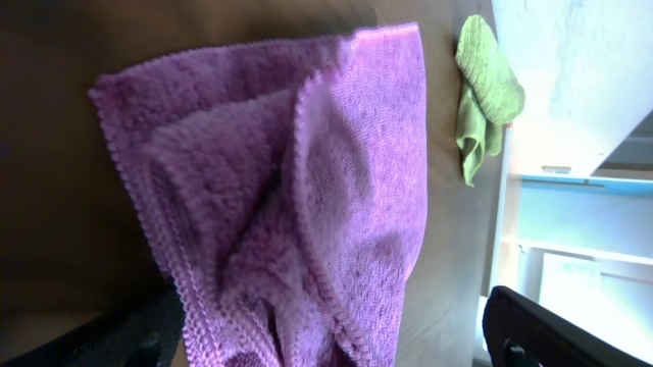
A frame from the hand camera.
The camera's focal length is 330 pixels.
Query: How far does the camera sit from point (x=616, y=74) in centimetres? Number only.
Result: 76.1
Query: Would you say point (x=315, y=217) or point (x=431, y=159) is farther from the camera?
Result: point (x=431, y=159)
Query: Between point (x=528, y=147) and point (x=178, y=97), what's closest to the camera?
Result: point (x=178, y=97)
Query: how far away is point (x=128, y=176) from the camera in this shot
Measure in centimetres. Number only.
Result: 7.8
